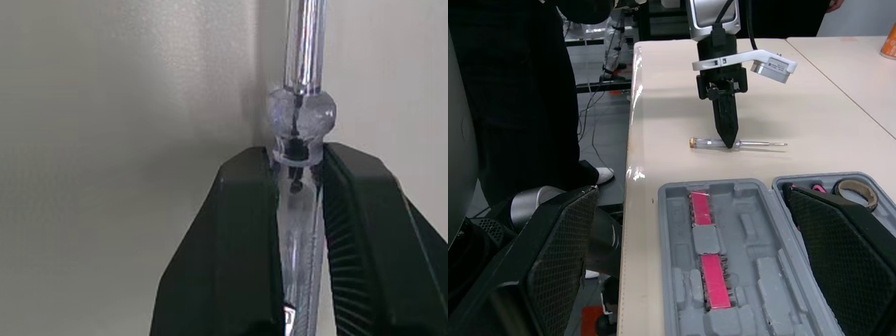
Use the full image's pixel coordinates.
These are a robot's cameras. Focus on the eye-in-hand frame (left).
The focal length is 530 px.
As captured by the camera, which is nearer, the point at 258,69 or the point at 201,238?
the point at 201,238

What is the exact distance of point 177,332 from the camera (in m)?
0.062

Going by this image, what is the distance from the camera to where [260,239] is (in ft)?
0.224

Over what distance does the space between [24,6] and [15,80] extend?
0.45 inches

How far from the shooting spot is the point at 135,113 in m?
0.088

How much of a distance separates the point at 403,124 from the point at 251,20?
42mm

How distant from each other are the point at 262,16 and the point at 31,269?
0.059 metres

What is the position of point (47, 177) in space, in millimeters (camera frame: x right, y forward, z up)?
(-29, 87, -1)

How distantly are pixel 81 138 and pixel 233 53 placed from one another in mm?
29

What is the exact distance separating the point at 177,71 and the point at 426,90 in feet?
0.179

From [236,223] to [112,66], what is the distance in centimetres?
3.3

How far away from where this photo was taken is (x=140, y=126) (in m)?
0.089

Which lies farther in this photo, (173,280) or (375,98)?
(375,98)

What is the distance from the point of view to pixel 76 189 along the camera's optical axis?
90 mm

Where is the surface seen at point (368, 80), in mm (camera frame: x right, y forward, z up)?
(29, 103, 18)

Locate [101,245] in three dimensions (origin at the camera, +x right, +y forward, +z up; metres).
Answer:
(-0.021, 0.095, -0.013)

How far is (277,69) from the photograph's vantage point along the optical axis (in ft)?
0.310

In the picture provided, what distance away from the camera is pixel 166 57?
0.087m

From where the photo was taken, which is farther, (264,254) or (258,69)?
(258,69)

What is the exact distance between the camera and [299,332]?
0.108 m

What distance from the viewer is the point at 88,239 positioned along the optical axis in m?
0.093
